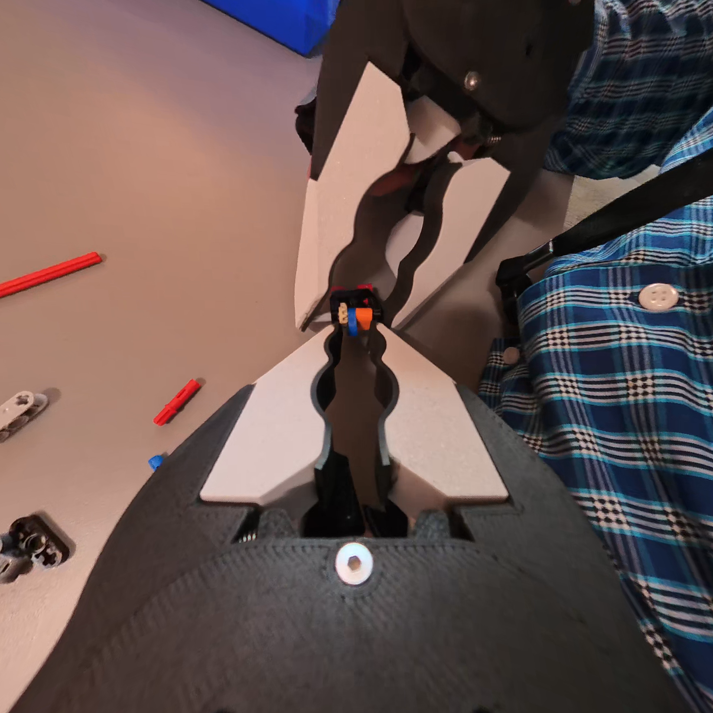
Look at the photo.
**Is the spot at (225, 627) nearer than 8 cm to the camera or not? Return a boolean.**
true

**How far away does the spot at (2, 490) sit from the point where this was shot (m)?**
I'd estimate 0.117 m.

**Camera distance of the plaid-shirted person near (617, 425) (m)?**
Maybe 0.099 m.

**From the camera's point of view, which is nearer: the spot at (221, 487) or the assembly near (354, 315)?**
The nearer one is the spot at (221, 487).

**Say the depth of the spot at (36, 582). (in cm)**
Its depth is about 11.1 cm.

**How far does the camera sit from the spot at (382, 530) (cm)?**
It's about 14.0 cm away.

